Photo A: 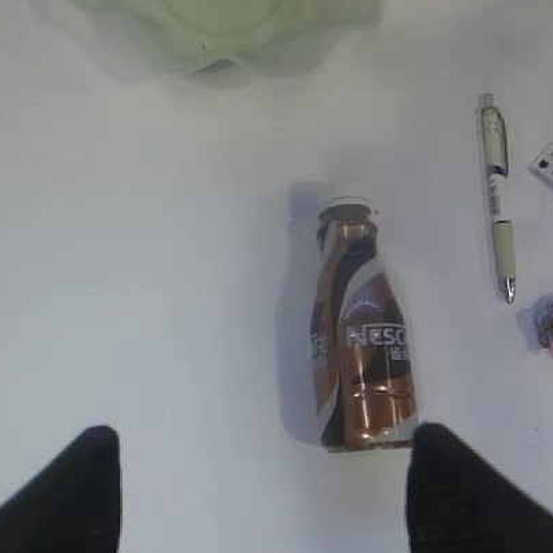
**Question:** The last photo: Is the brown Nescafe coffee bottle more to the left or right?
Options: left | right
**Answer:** right

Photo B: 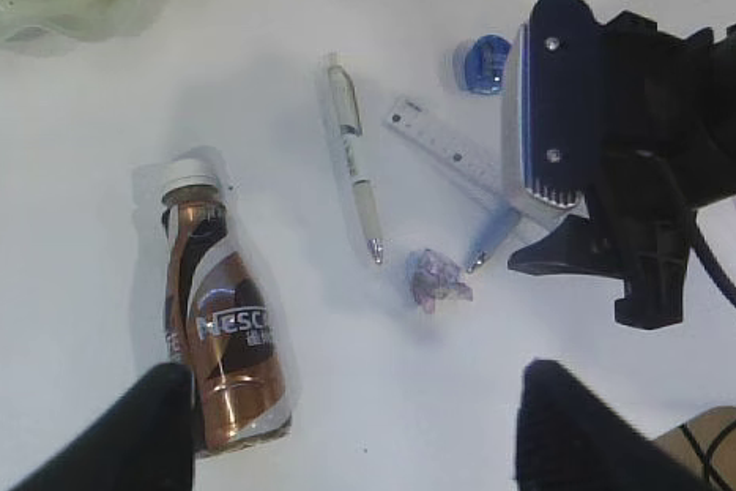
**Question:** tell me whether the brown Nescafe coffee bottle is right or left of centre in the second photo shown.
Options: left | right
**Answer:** left

